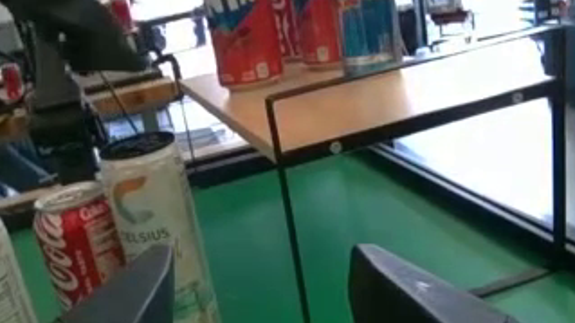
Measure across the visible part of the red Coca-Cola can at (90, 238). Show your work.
Actual size ≈ 5.7 cm
Opposite edges: (44, 255), (116, 230)
Size in the image = √((116 - 44)² + (255 - 230)²) = 76 px
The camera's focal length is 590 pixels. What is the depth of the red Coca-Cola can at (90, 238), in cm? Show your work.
Depth = focal length · actual size / size in the image = 590 · 5.7 / 76 = 44.2 cm
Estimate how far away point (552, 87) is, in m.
0.399
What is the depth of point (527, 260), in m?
0.474
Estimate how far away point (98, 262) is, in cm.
43.9
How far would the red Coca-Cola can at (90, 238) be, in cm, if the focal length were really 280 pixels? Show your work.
Depth = focal length · actual size / size in the image = 280 · 5.7 / 76 = 21.0 cm
